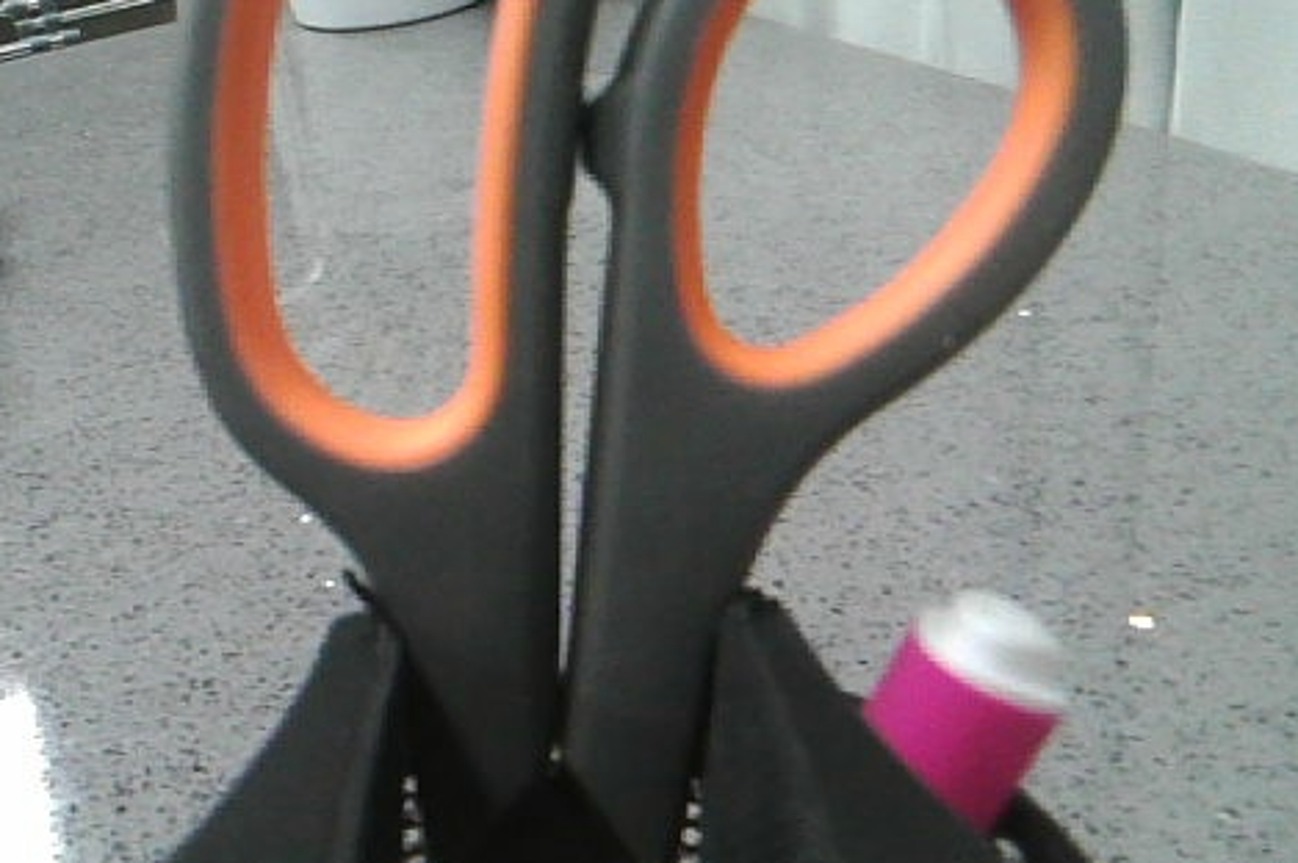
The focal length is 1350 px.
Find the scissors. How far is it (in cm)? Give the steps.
Position in the image: (709, 427)
Opposite edges: (175, 161), (874, 409)
Size in the image = sqrt((874 - 175)^2 + (409 - 161)^2) = 742 px
Physical size: about 6.1 cm
Distance = focal length * physical size / size in the image = 1350 * 6.1 / 742 = 11.1 cm
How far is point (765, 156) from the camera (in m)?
0.576
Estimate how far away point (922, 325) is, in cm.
10.9
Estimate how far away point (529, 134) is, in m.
0.109
